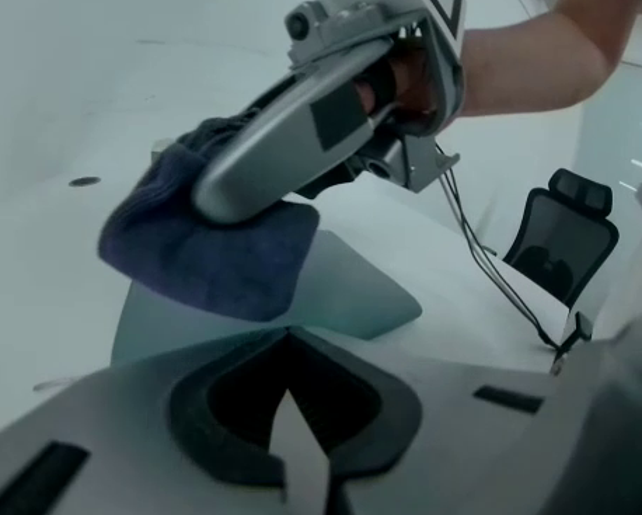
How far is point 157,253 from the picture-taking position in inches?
3.21

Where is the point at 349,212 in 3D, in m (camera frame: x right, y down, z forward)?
(0.057, -0.085, 0.403)

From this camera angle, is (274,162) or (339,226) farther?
(339,226)

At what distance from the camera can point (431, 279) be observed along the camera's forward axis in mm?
252

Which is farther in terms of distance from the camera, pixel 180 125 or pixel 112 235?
pixel 180 125

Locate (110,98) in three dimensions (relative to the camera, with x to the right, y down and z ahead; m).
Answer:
(-0.457, -0.339, 0.241)

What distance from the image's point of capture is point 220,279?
9.3 cm

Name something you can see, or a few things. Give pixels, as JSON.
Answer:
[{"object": "notebook", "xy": [355, 285]}]

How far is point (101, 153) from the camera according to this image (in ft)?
0.961

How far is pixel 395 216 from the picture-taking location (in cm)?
45.1

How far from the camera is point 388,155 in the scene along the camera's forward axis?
126mm

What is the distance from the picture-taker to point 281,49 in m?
0.352

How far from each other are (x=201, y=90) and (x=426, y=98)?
486 millimetres

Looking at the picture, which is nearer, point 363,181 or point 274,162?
point 274,162

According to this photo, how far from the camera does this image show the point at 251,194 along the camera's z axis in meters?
0.089

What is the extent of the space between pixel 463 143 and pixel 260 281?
1071mm

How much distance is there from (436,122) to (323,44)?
3.51 inches

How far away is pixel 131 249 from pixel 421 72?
18.7 centimetres
